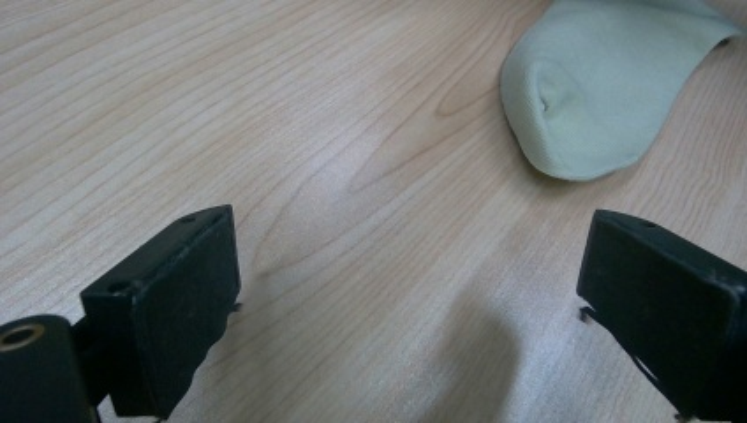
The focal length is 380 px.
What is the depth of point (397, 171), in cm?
13.1
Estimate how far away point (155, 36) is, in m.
0.146
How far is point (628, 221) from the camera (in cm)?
8.2
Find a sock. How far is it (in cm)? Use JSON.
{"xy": [599, 66], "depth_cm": 16.8}
